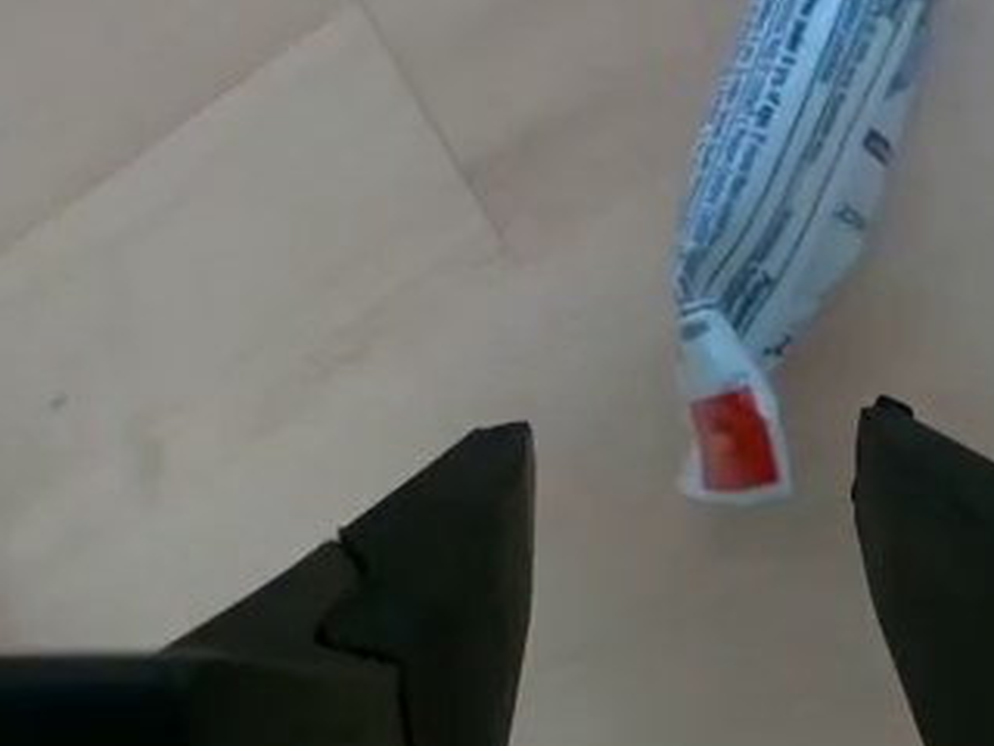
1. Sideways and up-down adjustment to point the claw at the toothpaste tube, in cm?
right: 1.3; up: 3.2
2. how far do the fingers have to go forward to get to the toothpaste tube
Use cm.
1.2
